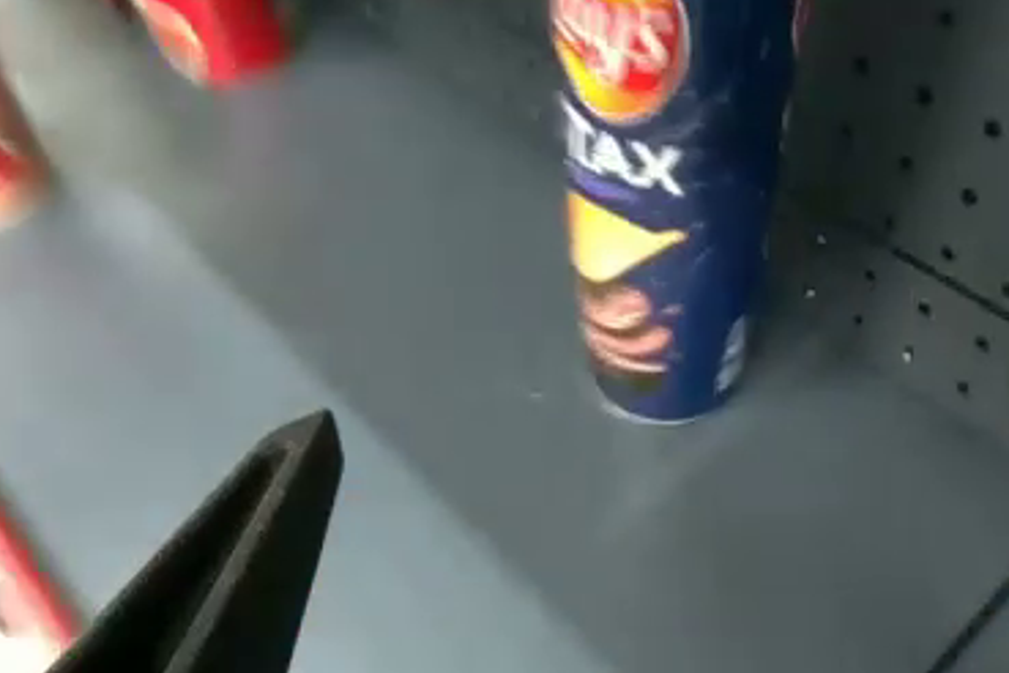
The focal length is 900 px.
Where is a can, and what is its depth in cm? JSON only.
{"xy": [674, 47], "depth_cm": 22.0}
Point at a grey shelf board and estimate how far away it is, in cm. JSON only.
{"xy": [633, 611], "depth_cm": 32.9}
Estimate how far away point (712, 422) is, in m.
0.372
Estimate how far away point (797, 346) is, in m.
0.388
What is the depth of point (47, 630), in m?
0.330
